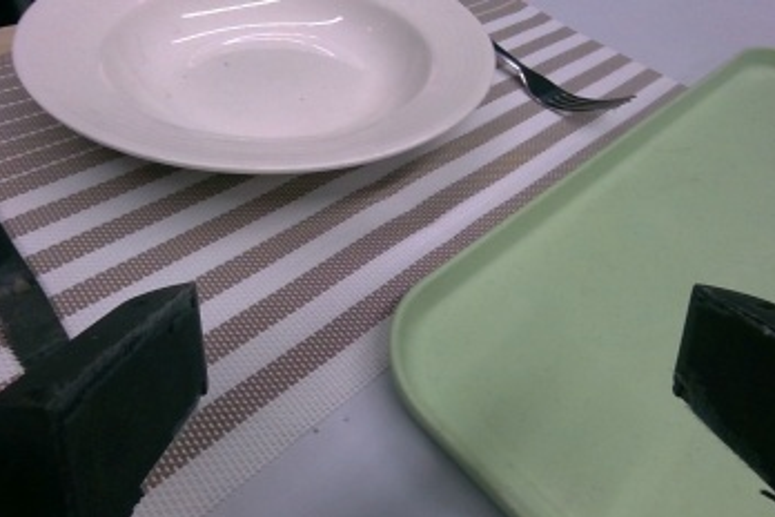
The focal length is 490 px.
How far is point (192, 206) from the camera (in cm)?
19.7
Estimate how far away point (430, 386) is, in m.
0.156
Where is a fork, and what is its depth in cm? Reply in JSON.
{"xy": [544, 92], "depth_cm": 28.3}
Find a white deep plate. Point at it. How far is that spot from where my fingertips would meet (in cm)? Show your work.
Where the fingertips would meet: at (437, 299), depth ≈ 11.4 cm
White deep plate: at (234, 85), depth ≈ 24.1 cm
Forward = object depth - fingertip depth = 24.1 - 11.4 = 12.7 cm
Right of the fingertips ≈ -9.0 cm
Down from the fingertips ≈ -9.8 cm
Straight-line distance = √(forward² + right² + down²) = √(12.7² + (-9.0)² + (-9.8)²) = 18.4 cm
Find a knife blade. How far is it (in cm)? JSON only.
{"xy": [34, 333], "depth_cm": 15.4}
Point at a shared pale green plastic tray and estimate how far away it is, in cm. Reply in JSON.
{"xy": [720, 201], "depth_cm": 23.4}
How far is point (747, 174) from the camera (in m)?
0.251
